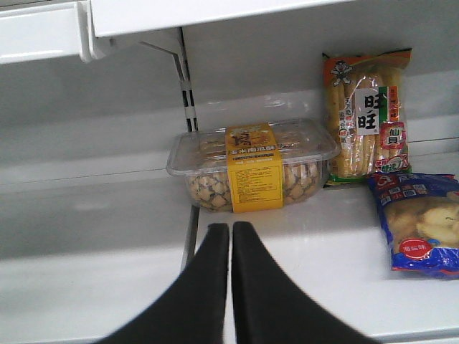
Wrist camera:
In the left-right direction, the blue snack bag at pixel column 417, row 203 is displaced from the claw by 9.1 in to the right.
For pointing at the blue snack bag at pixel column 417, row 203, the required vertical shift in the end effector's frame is down.
